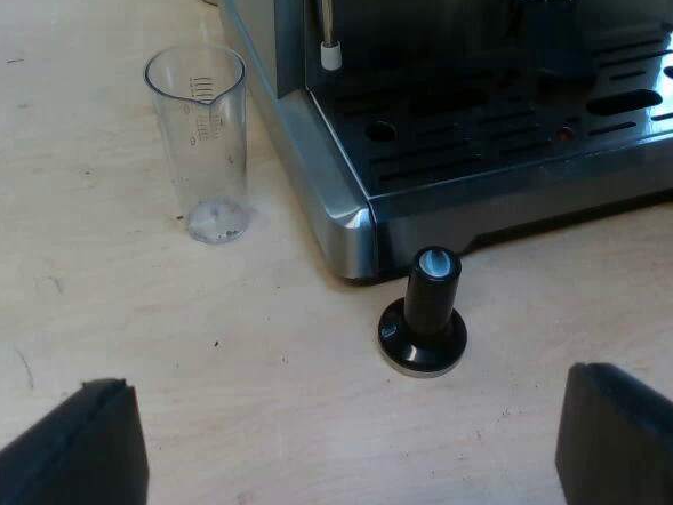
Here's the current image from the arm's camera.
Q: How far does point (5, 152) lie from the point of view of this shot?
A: About 48.3 centimeters.
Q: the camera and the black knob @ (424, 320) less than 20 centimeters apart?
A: Nope.
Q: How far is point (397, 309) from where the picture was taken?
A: About 39.2 centimeters.
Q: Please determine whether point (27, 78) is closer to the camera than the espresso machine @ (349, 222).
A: Nope.
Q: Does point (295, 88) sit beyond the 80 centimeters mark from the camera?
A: Nope.
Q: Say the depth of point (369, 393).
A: About 36.8 centimeters.
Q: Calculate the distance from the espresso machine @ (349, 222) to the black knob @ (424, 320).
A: About 6.9 centimeters.
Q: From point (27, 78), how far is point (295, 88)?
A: About 22.6 centimeters.
